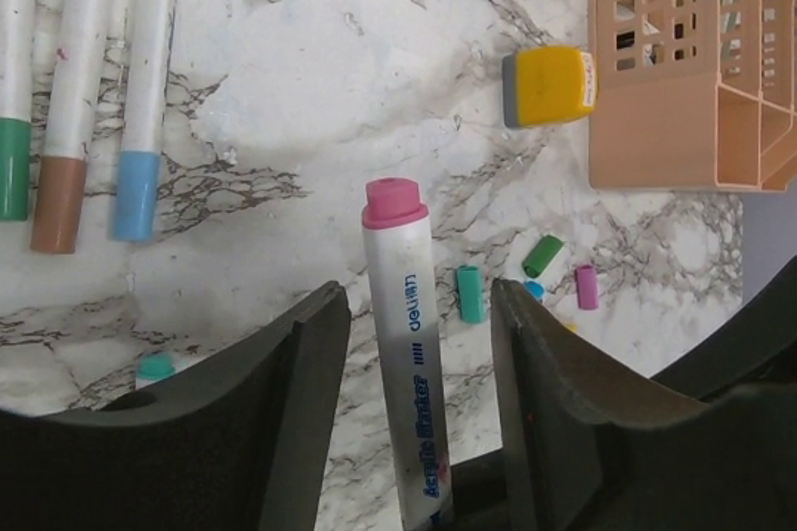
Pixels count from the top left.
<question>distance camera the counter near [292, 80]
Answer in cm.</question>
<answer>24.6</answer>
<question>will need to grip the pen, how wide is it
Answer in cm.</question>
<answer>1.3</answer>
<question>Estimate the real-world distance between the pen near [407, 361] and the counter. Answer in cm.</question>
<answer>16.4</answer>
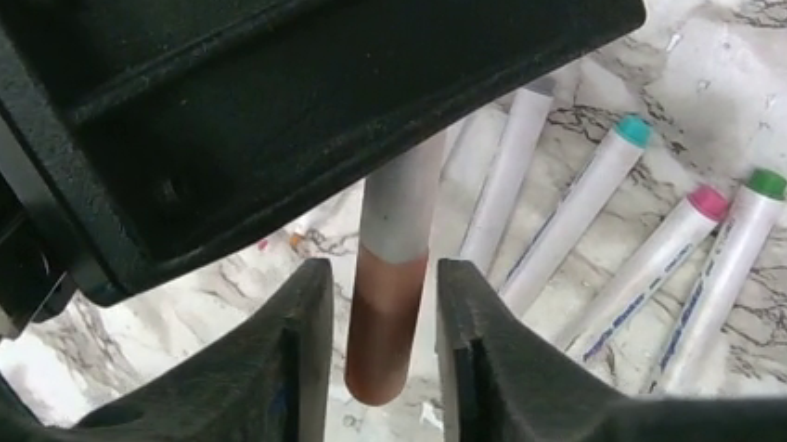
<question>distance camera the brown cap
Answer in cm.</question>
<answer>12.7</answer>
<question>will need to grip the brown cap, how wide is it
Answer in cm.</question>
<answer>1.2</answer>
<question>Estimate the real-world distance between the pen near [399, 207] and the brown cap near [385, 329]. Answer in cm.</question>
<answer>2.4</answer>
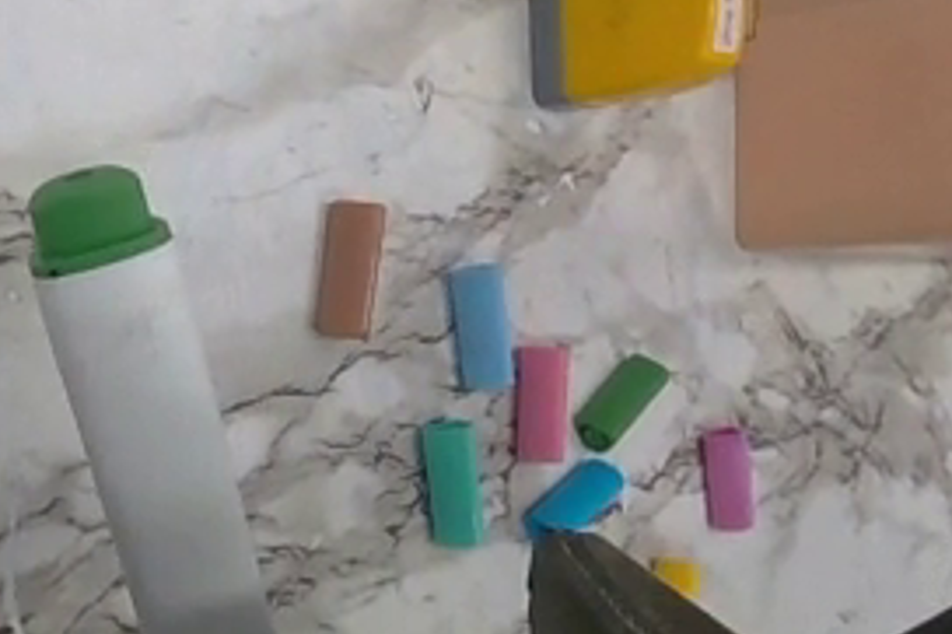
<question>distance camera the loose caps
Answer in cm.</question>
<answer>35.4</answer>
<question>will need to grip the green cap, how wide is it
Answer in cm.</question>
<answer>1.1</answer>
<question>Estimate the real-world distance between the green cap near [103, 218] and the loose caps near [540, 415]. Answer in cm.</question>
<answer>24.7</answer>
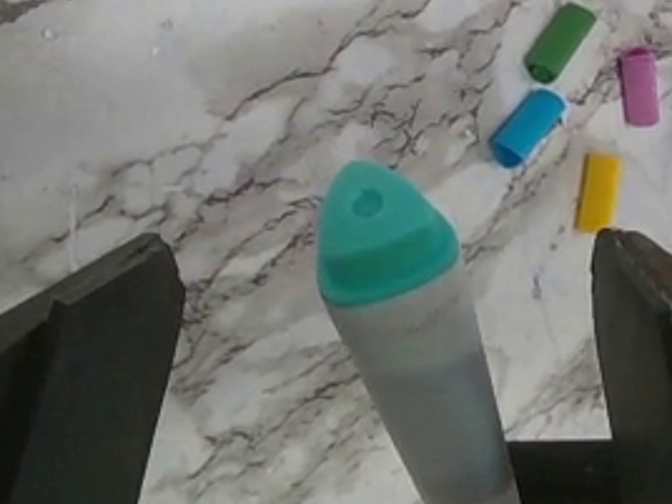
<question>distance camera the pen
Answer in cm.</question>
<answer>10.9</answer>
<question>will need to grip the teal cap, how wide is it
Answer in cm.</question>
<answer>1.2</answer>
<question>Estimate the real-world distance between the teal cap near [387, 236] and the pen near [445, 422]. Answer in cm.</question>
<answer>3.5</answer>
